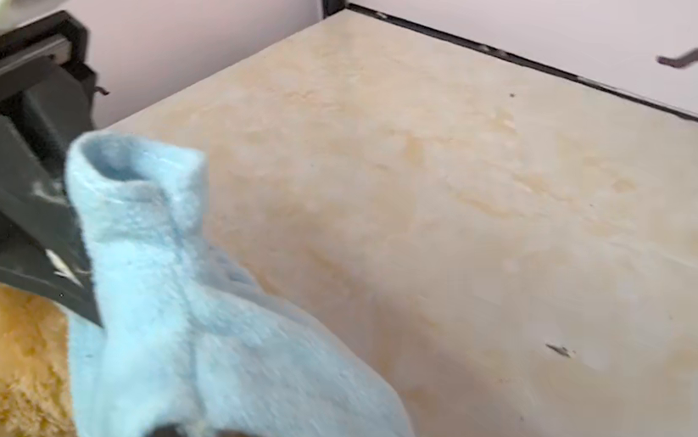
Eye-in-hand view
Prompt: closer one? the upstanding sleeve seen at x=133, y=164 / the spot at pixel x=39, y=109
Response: upstanding sleeve seen at x=133, y=164

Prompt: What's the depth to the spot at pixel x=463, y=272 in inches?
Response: 19

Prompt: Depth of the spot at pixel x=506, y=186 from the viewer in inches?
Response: 22

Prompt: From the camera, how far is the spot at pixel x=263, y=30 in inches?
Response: 34

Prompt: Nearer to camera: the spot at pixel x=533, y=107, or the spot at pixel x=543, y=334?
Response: spot at pixel x=543, y=334

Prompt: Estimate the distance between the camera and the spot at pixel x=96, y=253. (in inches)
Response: 6

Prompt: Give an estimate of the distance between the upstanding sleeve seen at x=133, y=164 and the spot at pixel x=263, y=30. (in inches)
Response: 30

